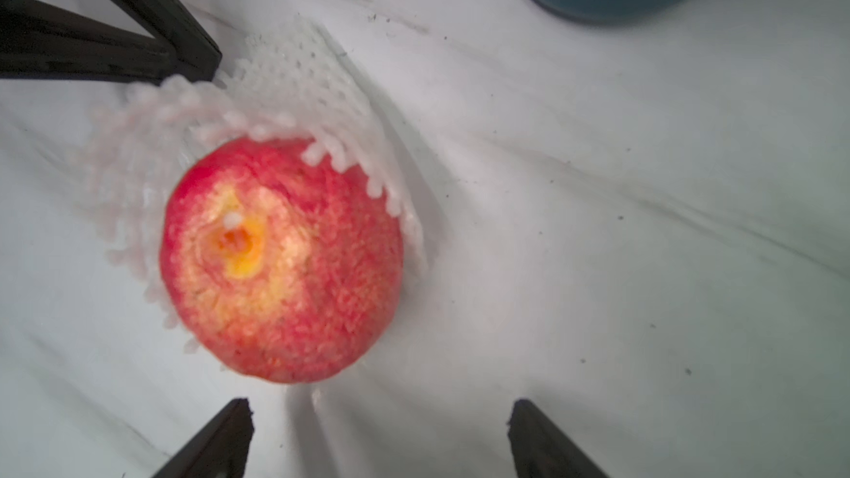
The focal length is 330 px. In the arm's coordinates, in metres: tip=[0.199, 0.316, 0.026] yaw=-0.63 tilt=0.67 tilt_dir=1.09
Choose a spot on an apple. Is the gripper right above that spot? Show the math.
Apple: at (282, 262)
Spot straight below the gripper: (386, 409)
Gap right in the image ≈ -0.021 m
Gap up in the image ≈ 0.040 m
Image right, in the arm's axes = (cos(yaw), sin(yaw)) = (cos(-0.63), sin(-0.63)) = (0.808, -0.589)
Image up, in the arm's axes = (-sin(yaw), cos(yaw)) = (0.589, 0.808)
Move = gap right * image right + gap up * image up = -0.021 * (0.808, -0.589) + 0.040 * (0.589, 0.808) = (0.007, 0.045) m
New position = tip + move = (0.199, 0.316) + (0.007, 0.045) = (0.206, 0.361) m
Length of the move = sqrt(0.007^2 + 0.045^2) = 0.046 m
Lined up (within 0.02 m)? 0.046 >= 0.02, so no
